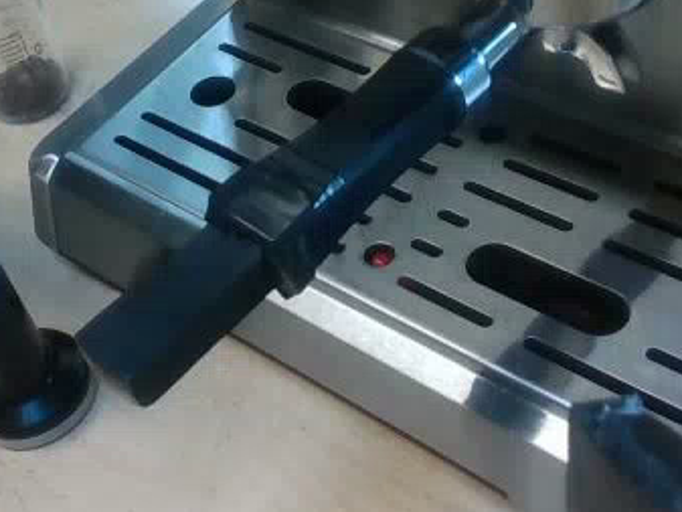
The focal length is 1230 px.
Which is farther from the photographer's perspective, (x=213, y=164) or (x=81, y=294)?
(x=81, y=294)

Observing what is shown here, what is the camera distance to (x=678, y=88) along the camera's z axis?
1.380ft

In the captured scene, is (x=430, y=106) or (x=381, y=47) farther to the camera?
(x=381, y=47)

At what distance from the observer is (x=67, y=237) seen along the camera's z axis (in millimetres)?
498

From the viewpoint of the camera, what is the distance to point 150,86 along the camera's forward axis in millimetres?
504

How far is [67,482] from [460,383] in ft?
0.514

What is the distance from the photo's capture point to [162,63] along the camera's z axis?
0.516m

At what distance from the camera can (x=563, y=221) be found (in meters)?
0.427

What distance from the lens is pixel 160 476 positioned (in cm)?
44.7

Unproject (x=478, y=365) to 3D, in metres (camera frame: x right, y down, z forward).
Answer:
(0.043, 0.034, 0.391)

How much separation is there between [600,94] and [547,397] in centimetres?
12.5

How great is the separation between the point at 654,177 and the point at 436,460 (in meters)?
0.123

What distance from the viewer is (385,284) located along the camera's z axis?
418 mm

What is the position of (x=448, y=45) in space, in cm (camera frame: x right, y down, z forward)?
(2.8, -5.5, 32.7)

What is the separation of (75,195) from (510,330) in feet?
0.596

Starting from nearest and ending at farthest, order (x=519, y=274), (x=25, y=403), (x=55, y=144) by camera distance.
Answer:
(x=519, y=274) → (x=25, y=403) → (x=55, y=144)

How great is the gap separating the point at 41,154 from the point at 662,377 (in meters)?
0.255

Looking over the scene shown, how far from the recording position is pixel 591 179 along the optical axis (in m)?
0.436

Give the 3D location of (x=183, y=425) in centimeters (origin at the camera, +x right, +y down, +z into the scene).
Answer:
(-5.9, 6.4, 46.0)

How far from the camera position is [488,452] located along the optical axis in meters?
0.390

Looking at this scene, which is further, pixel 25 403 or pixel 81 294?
pixel 81 294

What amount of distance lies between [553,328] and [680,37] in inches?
4.03

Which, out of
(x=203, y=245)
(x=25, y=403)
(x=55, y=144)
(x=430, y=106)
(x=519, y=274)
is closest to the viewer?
(x=203, y=245)
